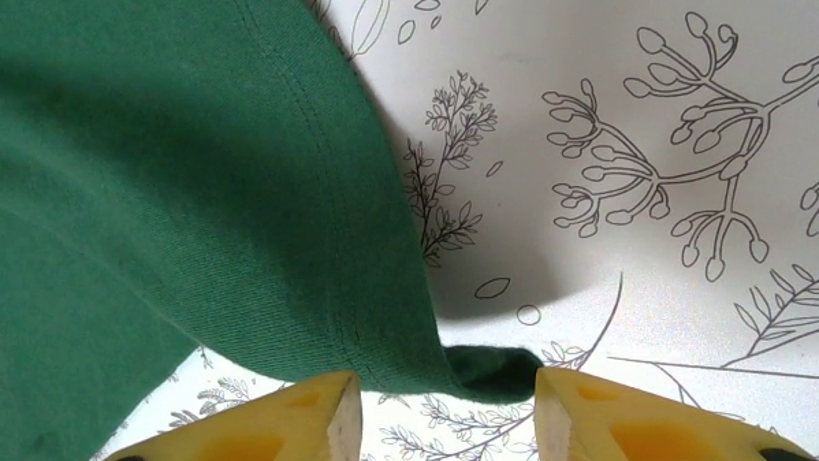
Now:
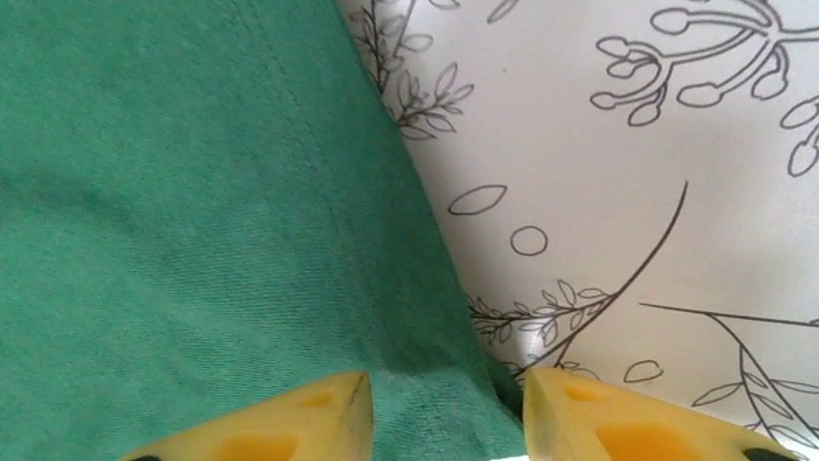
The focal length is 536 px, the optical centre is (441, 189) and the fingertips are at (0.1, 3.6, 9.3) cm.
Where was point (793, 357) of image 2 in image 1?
[716, 393]
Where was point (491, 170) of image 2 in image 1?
[499, 268]
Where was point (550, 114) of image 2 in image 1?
[530, 231]
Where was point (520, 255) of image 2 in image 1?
[524, 325]
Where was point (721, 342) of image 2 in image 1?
[666, 383]
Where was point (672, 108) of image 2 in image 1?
[603, 226]
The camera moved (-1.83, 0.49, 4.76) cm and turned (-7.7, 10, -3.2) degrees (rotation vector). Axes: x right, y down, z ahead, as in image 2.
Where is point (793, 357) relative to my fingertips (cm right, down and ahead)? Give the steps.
Match in image 1: (716, 393)
Lens distortion: small
With the camera's turn undone = (716, 393) rotated by (7.7, -10, 3.2) degrees = (590, 314)
Shift in x = 590 − 793 = -203 px
Pixels from centre = 590 − 441 = 149 px
Depth = (focal length × move right − pixels from centre × move ahead) ÷ shift = (536 × (-1.83) − 149 × 4.76) ÷ (-203) = (-980.88 − 709.24) ÷ (-203) = -1690.12 ÷ (-203) = 8.3 cm
Right of the camera = (x − centre x) × depth ÷ focal length = (793 − 441) × 8.3 ÷ 536 = 5.5 cm
Down from the camera = (y − centre y) × depth ÷ focal length = (357 − 189) × 8.3 ÷ 536 = 2.6 cm
From the fingertips = (right, down, depth) − fingertips = (5.5, 2.6, 8.3) − (0.1, 3.6, 9.3) = (5.4, -1.0, -1.0) cm
Is that point where the fingertips would close? no
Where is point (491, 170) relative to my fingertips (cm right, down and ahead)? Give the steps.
Match in image 1: (499, 268)
Lens distortion: small
With the camera's turn undone = (499, 268) rotated by (7.7, -10, 3.2) degrees = (403, 196)
Shift in x = 403 − 491 = -88 px
Pixels from centre = 403 − 441 = -38 px
Depth = (focal length × move right − pixels from centre × move ahead) ÷ shift = (536 × (-1.83) − (-38) × 4.76) ÷ (-88) = (-980.88 − (-180.88)) ÷ (-88) = -800 ÷ (-88) = 9.1 cm
Right of the camera = (x − centre x) × depth ÷ focal length = (491 − 441) × 9.1 ÷ 536 = 0.8 cm
Down from the camera = (y − centre y) × depth ÷ focal length = (170 − 189) × 9.1 ÷ 536 = -0.3 cm
From the fingertips = (right, down, depth) − fingertips = (0.8, -0.3, 9.1) − (0.1, 3.6, 9.3) = (0.7, -3.9, -0.2) cm
Is that point where the fingertips would close? no
